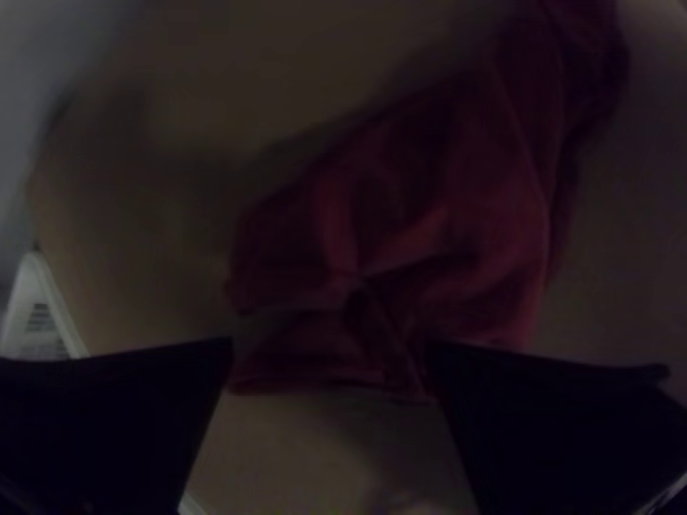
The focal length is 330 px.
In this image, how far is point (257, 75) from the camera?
0.776ft

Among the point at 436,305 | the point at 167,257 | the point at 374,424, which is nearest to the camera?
the point at 436,305

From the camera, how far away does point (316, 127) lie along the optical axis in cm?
22.3

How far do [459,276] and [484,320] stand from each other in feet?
0.098

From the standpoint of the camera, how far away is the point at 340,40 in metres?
0.226

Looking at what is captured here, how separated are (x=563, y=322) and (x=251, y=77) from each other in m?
0.300

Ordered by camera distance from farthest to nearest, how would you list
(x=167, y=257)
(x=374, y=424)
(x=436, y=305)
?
(x=167, y=257), (x=374, y=424), (x=436, y=305)

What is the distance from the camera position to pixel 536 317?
0.183 meters

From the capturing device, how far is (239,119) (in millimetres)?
235

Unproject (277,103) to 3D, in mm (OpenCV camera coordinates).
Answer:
(-50, -119, 230)

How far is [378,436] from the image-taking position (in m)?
0.197

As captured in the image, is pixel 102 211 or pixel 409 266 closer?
pixel 409 266

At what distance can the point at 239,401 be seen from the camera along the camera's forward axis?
216 millimetres

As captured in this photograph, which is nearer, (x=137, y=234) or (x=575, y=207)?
(x=575, y=207)

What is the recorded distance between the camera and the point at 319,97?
22.4cm

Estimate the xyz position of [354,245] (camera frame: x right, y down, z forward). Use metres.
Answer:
(0.006, -0.006, 0.169)

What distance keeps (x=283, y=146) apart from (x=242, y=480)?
262 millimetres

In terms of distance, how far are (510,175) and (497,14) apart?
0.531 ft

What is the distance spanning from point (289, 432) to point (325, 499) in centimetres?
6.4

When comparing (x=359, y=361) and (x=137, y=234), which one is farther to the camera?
(x=137, y=234)

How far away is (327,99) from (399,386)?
204mm

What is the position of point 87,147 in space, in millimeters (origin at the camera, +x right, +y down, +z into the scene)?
(-287, -127, 273)

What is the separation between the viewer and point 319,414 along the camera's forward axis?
20.5cm
